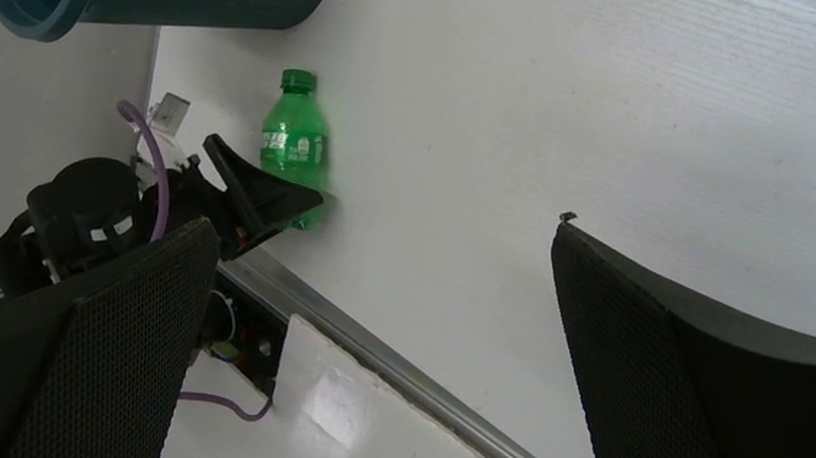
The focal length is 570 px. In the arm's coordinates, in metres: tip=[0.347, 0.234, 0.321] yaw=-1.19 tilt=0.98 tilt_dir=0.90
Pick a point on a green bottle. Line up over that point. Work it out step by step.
Green bottle: pixel (293, 156)
Spot straight below the gripper: (660, 163)
Gap right in the image ≈ -0.327 m
Gap up in the image ≈ -0.008 m
Image right, in the arm's axes = (cos(yaw), sin(yaw)) = (cos(-1.19), sin(-1.19)) = (0.372, -0.928)
Image up, in the arm's axes = (-sin(yaw), cos(yaw)) = (0.928, 0.372)
Move = gap right * image right + gap up * image up = -0.327 * (0.372, -0.928) + (-0.008) * (0.928, 0.372) = (-0.129, 0.300) m
Goal = tip + move = (0.347, 0.234) + (-0.129, 0.300) = (0.218, 0.534) m
Length of the move = sqrt((-0.129)^2 + 0.300^2) = 0.327 m
Lined up to begin with (within 0.02 m)? 0.327 >= 0.02, so no
